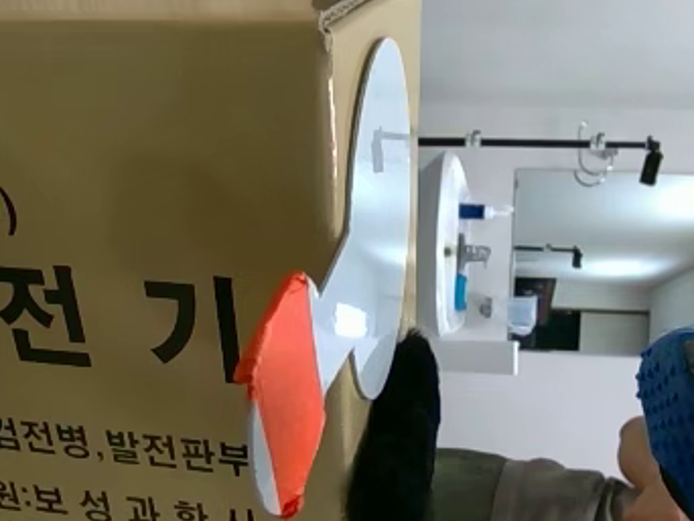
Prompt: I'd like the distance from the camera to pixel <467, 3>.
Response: 78 in.

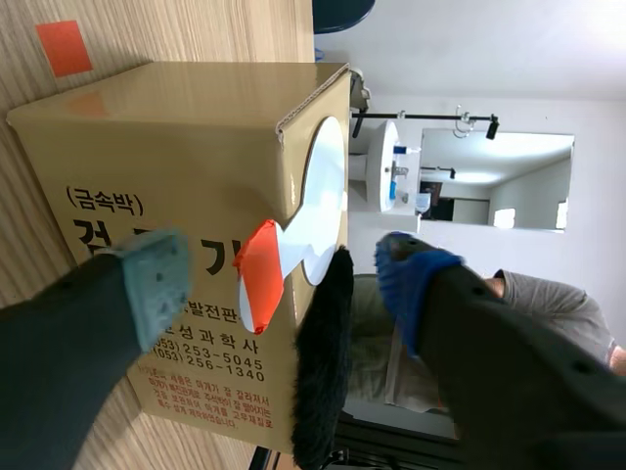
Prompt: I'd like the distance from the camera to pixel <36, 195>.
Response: 6 in.

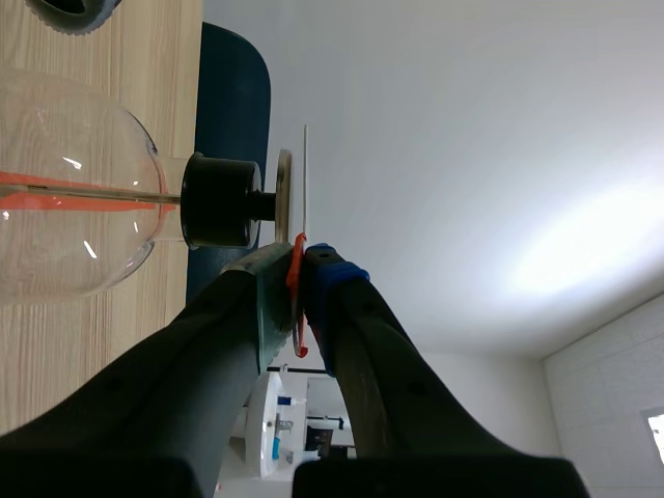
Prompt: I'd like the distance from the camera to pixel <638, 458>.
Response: 73 in.

